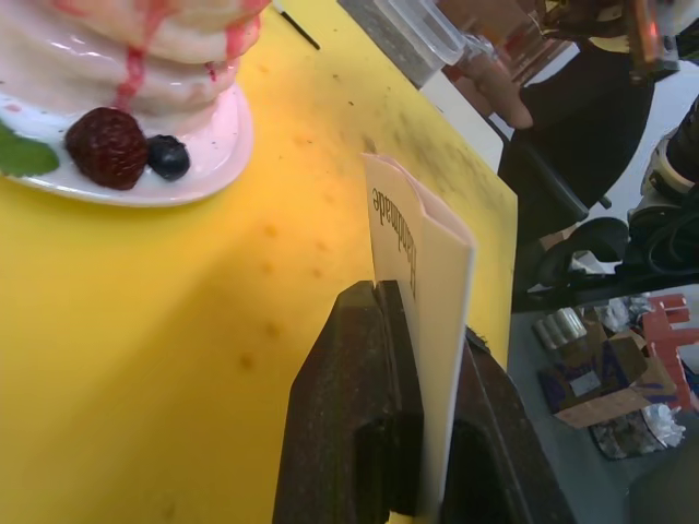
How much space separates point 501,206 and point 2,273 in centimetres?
34.4

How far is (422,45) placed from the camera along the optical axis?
39.8 centimetres

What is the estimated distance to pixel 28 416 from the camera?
8.7 cm

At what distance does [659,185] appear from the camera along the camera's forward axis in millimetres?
328

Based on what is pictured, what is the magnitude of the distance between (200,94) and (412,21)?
326mm

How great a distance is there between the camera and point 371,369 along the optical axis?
63 mm

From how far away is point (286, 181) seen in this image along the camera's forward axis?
186mm

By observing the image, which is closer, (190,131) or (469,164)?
(190,131)

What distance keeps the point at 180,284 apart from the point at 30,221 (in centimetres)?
4.1

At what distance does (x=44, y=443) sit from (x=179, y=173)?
0.076 meters

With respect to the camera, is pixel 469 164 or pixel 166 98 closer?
pixel 166 98

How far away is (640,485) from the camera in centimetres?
21.2

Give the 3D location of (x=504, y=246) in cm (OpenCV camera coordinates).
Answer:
(11.4, -1.4, 31.9)

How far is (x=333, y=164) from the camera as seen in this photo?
22.1 centimetres

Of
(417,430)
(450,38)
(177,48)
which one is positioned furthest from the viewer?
(450,38)

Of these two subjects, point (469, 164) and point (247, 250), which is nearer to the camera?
point (247, 250)

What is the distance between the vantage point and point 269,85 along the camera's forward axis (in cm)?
22.1

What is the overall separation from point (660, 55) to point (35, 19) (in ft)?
0.656

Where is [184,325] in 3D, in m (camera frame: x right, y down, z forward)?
(-0.046, 0.017, 0.118)

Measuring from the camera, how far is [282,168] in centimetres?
19.0

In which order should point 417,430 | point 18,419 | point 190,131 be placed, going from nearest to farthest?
point 417,430 < point 18,419 < point 190,131

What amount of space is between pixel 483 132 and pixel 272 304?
0.507 m

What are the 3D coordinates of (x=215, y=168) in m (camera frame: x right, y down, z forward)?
(-0.046, -0.032, 0.144)
